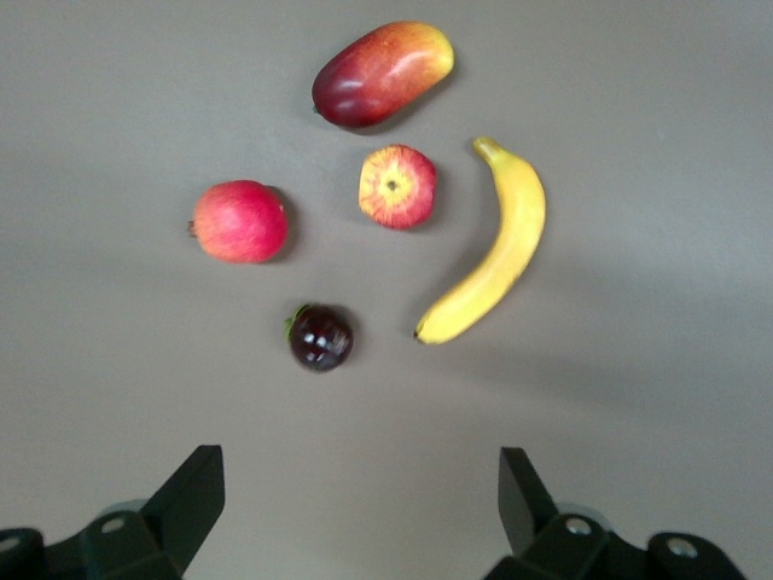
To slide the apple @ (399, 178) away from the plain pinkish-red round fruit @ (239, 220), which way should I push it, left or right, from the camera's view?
right

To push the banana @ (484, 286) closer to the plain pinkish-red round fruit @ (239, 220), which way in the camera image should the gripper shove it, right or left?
left

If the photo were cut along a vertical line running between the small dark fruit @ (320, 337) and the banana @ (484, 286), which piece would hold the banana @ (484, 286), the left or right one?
right

